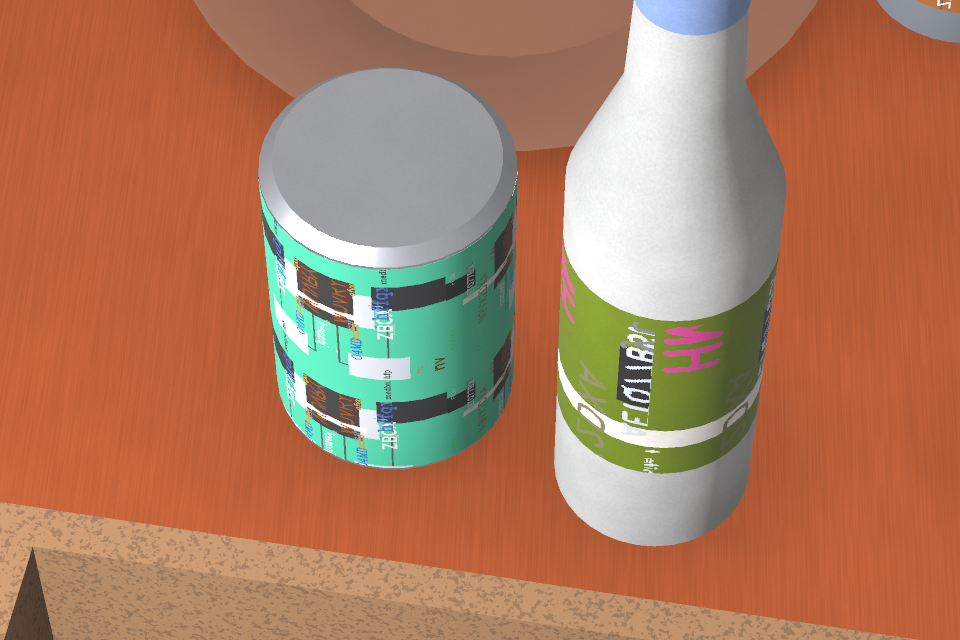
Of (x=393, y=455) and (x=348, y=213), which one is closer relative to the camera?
(x=348, y=213)

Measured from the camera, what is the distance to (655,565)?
2.939 ft

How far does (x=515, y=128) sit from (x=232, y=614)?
264mm

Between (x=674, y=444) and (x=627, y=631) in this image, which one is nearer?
(x=627, y=631)

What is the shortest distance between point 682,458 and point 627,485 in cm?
2.2

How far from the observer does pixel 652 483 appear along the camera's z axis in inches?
34.33

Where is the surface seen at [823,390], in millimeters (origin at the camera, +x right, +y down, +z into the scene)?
(108, 22, 934)

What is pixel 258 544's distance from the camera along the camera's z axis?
759mm

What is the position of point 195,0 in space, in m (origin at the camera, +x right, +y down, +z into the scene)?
(-0.097, -0.109, 1.011)

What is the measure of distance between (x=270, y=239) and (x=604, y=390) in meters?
0.105

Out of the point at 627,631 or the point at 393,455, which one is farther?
the point at 393,455

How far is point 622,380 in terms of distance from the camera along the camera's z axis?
835mm

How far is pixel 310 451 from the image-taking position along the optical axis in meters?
0.920

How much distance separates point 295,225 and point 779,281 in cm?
19.4

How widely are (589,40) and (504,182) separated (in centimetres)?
18.3

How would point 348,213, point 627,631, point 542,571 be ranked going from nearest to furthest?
point 627,631 → point 348,213 → point 542,571

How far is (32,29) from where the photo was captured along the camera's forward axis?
102.3 centimetres

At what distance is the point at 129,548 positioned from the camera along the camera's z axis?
758mm

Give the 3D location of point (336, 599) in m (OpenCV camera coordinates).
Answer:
(-0.036, 0.071, 0.753)

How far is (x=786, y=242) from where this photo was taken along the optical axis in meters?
0.968

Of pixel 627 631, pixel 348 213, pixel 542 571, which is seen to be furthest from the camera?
pixel 542 571

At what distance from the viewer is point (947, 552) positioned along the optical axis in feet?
2.948

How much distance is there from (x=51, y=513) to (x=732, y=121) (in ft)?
0.664
